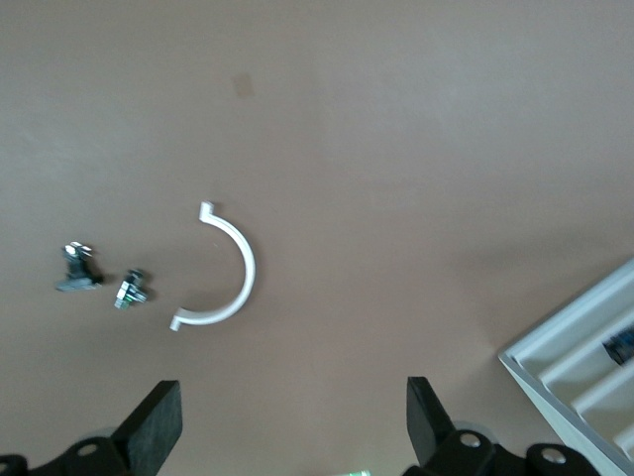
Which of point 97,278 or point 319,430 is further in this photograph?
point 319,430

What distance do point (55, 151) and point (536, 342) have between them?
29.40 inches

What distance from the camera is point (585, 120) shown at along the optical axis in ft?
1.784

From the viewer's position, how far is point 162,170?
0.529m

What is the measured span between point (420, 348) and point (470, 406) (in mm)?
139

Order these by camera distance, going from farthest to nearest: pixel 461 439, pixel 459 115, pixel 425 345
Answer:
pixel 425 345, pixel 459 115, pixel 461 439

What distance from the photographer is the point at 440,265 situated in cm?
57.7

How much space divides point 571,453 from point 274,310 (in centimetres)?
50.4

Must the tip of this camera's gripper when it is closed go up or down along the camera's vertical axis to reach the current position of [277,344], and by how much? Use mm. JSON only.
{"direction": "down", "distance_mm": 95}

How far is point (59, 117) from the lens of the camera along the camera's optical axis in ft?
1.666

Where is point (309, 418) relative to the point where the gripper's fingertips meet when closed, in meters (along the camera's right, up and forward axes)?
(-0.007, -0.224, 0.455)

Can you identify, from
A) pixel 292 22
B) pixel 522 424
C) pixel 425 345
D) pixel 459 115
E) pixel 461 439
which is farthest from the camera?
pixel 522 424

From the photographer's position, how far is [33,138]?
511 mm

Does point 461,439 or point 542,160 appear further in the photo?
point 542,160

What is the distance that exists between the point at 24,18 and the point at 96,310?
39.4 centimetres

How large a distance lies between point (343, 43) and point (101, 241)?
43.4 cm

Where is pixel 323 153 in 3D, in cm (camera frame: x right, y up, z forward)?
(0.5, 12.4, 53.5)

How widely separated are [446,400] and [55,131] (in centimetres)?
70.3

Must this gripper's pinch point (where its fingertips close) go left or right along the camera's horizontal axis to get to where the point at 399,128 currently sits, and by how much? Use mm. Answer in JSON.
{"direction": "right", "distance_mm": 121}

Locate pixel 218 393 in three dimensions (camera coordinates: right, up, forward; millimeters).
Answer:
(-160, -237, 602)

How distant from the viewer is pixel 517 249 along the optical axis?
0.578 meters

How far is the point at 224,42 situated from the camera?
1.639ft

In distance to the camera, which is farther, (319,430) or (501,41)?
(319,430)

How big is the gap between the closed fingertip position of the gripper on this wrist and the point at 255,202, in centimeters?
40.6

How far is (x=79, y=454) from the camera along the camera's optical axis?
101 millimetres

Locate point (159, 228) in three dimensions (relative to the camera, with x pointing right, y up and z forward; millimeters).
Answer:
(-228, 20, 545)

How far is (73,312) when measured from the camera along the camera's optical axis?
56.3 centimetres
